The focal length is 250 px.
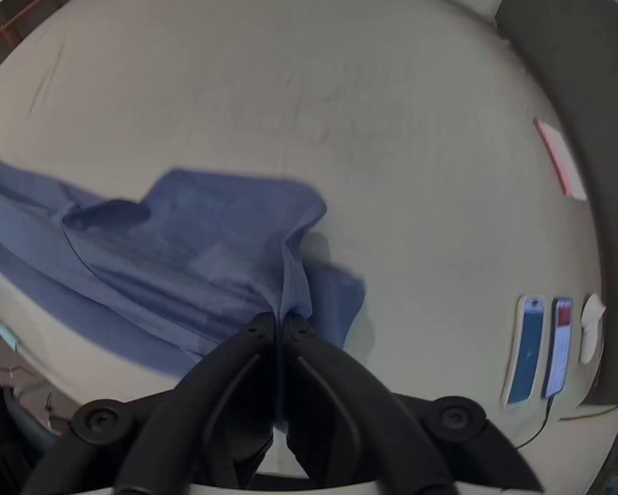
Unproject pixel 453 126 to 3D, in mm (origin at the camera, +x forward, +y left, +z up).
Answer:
(328, -239, 181)

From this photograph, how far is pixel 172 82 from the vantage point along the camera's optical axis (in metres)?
0.27

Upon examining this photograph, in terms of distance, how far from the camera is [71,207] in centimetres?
18.7

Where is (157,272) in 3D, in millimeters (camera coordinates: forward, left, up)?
(191, 130, -26)

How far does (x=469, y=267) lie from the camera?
269 millimetres

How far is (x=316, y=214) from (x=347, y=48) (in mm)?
333

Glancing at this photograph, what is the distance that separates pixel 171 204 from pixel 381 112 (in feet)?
0.97

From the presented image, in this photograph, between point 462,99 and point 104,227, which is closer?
point 104,227

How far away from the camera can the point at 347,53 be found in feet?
1.11

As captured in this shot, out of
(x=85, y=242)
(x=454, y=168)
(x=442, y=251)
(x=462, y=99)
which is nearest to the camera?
(x=85, y=242)

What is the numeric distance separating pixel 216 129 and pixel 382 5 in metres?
0.62

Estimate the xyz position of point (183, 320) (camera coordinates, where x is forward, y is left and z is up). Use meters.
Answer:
(0.193, 0.105, -0.066)

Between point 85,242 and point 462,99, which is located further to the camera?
point 462,99

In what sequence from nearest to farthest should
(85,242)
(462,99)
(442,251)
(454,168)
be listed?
(85,242), (442,251), (454,168), (462,99)

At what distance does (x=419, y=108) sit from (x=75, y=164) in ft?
1.67

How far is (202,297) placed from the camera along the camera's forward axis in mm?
195

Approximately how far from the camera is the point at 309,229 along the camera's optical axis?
0.791ft

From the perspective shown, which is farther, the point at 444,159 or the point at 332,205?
the point at 444,159

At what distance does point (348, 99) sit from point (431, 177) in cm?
15.5

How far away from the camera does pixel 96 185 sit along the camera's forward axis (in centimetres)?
21.9

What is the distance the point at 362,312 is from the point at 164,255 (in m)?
0.19

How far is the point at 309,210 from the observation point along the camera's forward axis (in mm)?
248

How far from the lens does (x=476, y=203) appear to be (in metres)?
0.29
